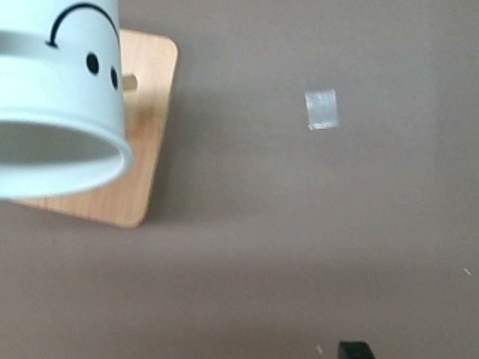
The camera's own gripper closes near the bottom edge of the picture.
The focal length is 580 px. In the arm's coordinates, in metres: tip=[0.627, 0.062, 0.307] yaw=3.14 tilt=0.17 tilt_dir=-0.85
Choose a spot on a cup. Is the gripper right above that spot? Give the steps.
Cup: pixel (9, 80)
Spot straight below the gripper: (239, 227)
Gap right in the picture ≈ -0.057 m
Gap up in the picture ≈ 0.084 m
Picture right, in the arm's axes = (cos(yaw), sin(yaw)) = (cos(3.14), sin(3.14)) = (-1.000, 0.002)
Picture up, in the arm's axes = (-sin(yaw), cos(yaw)) = (-0.002, -1.000)
Move = gap right · picture right + gap up · picture up = -0.057 · (-1.000, 0.002) + 0.084 · (-0.002, -1.000) = (0.057, -0.084) m
Goal = tip + move = (0.627, 0.062) + (0.057, -0.084) = (0.684, -0.022) m
Length of the move = √(0.057² + (-0.084)²) = 0.102 m
Lined up (within 0.02 m)? 0.102 ≥ 0.02, so no
